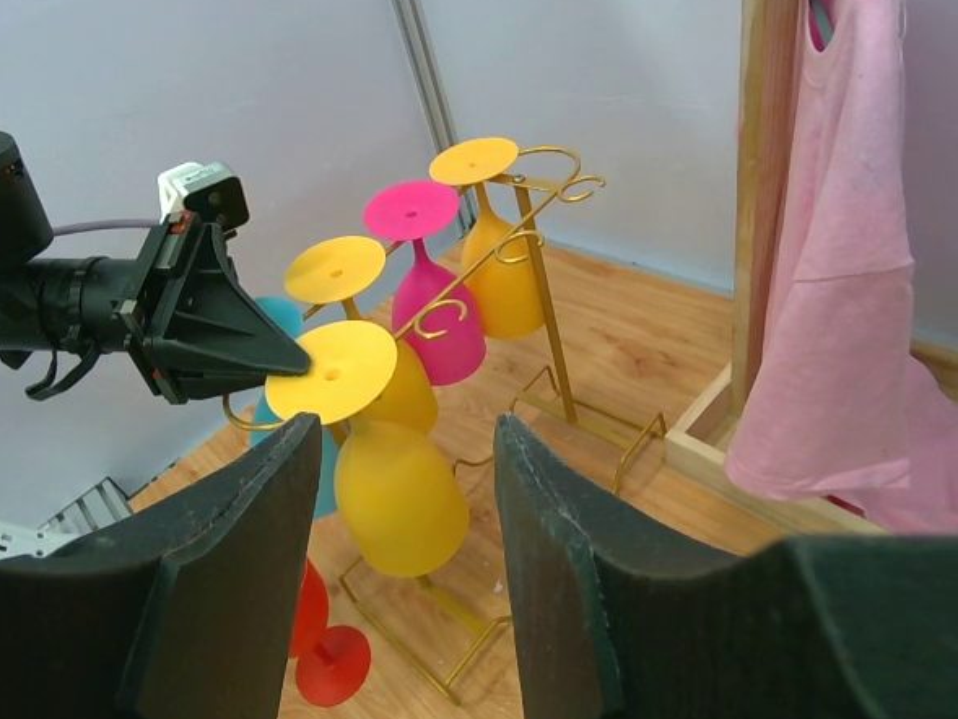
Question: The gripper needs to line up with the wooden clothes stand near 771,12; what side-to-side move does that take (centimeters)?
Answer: 22.9 centimeters to the right to line up with the wooden clothes stand near 771,12.

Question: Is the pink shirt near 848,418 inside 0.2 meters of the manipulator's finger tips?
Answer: No

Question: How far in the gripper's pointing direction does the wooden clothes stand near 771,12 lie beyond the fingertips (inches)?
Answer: About 13.9 inches along the axis.

